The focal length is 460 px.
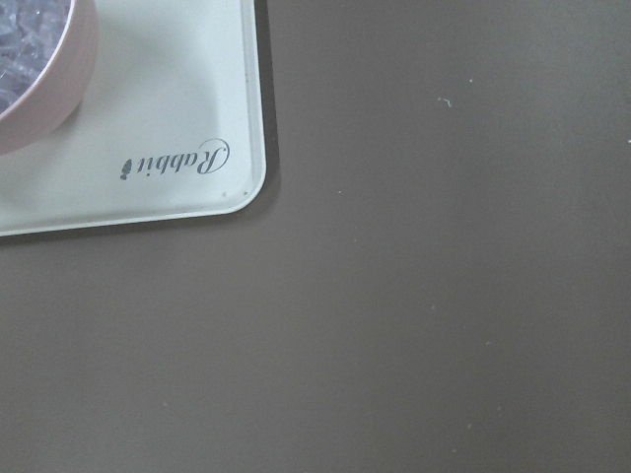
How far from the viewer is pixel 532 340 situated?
0.335 m

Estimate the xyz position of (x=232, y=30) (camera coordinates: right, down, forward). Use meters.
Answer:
(-0.067, -0.167, 0.366)

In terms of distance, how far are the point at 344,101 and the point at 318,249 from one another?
0.391 ft

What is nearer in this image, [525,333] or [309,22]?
[525,333]

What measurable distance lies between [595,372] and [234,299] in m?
0.269

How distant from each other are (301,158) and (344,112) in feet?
0.164

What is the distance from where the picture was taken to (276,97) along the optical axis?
36.4 cm

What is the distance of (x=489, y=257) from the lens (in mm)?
344

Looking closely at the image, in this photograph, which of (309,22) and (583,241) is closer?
(583,241)

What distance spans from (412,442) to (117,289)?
246mm

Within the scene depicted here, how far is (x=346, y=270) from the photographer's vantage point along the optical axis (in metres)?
0.345

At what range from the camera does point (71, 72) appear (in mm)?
303

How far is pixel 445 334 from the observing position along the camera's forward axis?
1.107 feet

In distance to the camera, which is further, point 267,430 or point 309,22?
point 309,22

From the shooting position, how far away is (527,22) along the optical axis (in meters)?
0.367

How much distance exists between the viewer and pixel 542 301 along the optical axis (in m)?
0.339

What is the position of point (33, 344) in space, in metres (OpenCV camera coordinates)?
(-0.213, 0.079, 0.345)

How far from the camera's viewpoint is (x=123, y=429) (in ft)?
1.100

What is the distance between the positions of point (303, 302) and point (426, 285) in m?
0.093

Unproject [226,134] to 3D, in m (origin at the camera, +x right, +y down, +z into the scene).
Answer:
(-0.069, -0.081, 0.354)

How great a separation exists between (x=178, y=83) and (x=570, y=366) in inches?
14.31
